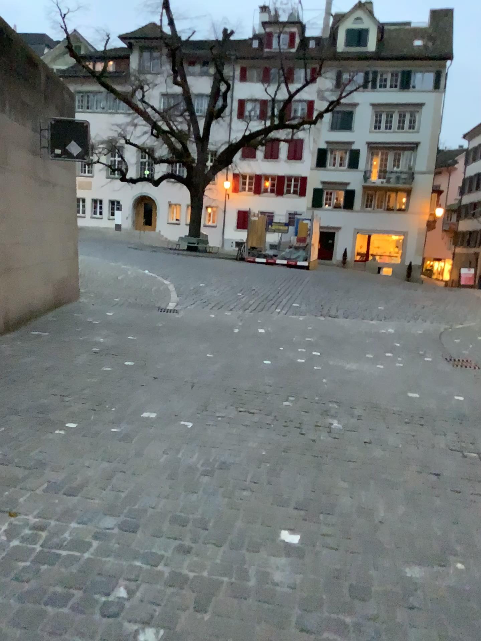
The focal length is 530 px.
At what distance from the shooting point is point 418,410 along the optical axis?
471 cm

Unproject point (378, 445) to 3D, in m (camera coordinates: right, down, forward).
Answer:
(0.99, 0.94, 3.77)

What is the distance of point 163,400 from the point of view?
4.25 m

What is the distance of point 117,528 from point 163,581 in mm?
402

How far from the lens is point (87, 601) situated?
1891 mm

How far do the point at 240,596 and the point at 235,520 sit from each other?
1.74 ft

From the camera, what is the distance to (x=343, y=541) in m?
2.47

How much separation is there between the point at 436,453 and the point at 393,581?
5.64 feet

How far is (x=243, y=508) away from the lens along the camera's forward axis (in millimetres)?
2670

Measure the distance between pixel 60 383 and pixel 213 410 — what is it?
133 centimetres

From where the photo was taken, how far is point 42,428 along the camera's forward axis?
3.44m

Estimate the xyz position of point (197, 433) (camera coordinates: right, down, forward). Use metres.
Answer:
(-0.29, 0.83, 3.65)

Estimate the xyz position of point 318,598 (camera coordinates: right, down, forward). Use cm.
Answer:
(30, 111, 205)

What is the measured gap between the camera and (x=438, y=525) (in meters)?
2.72

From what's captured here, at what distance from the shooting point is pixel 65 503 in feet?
8.26

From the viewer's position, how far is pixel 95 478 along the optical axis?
2.81m

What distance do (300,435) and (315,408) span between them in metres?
0.71
